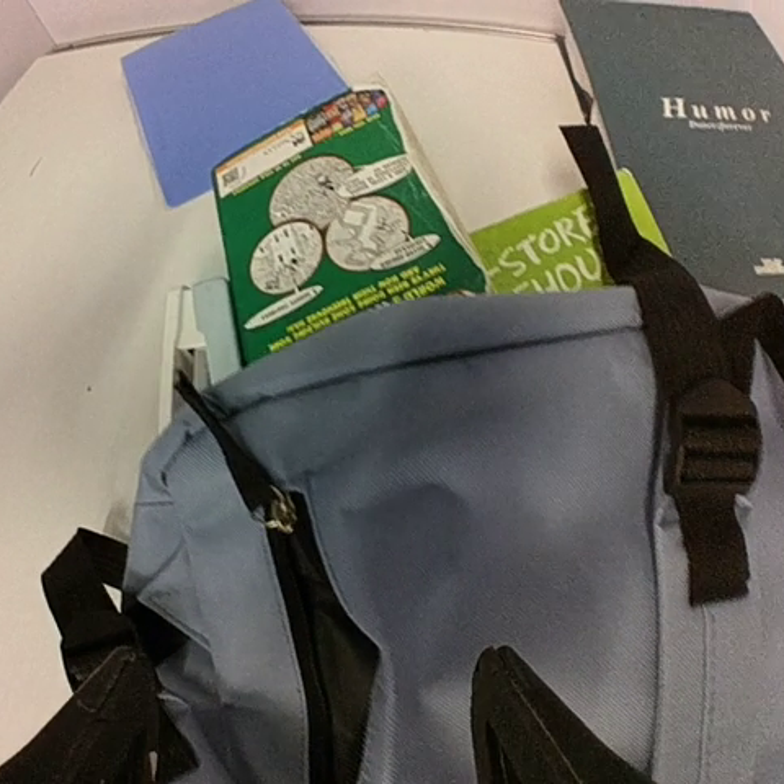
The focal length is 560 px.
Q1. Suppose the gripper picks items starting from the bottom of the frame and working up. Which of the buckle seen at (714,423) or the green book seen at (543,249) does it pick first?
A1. The buckle.

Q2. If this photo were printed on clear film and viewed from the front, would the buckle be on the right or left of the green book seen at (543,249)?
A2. Right.

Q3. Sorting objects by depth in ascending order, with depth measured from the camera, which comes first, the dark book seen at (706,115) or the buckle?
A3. The buckle.

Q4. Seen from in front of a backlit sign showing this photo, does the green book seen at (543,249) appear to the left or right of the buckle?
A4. Left.

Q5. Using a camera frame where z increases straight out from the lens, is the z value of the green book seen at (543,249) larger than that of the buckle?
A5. Yes.

